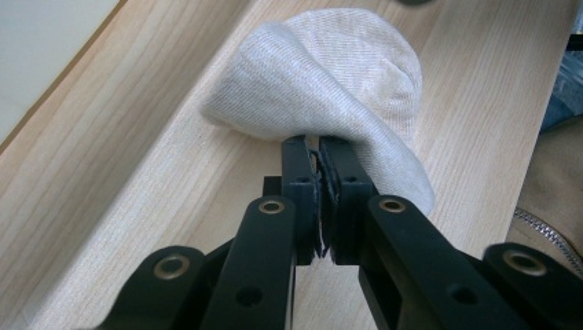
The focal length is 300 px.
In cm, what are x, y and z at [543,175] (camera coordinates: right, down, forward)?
(16.3, 0.6, 19.1)

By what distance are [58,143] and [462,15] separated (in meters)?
0.210

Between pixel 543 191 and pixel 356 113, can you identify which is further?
pixel 543 191

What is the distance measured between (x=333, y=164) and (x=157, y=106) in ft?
0.284

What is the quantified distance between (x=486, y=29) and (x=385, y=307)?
0.592 ft

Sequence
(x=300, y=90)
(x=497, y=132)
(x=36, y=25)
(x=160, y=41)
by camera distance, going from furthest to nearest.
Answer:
(x=497, y=132)
(x=160, y=41)
(x=36, y=25)
(x=300, y=90)

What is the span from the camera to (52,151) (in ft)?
0.374

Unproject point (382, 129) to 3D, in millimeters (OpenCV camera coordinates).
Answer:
(26, -10, 86)

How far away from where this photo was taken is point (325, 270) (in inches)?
5.06

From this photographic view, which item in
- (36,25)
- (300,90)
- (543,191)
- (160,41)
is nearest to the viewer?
(300,90)

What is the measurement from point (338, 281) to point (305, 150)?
2.87 inches

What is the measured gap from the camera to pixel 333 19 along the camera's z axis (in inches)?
4.25

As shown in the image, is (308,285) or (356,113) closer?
(356,113)

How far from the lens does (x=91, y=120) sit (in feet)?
0.390

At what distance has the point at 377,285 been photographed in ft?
0.209

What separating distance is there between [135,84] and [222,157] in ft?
0.155

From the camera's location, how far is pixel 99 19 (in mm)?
119

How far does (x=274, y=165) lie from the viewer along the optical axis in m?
0.131

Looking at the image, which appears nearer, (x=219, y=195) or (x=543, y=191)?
(x=219, y=195)

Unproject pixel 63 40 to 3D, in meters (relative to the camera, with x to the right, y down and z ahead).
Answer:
(-0.084, -0.046, 0.109)

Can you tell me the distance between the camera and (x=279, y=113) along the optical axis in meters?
0.088

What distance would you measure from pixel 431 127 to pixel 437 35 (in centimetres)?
5.4

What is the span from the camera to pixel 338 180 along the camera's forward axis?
69mm
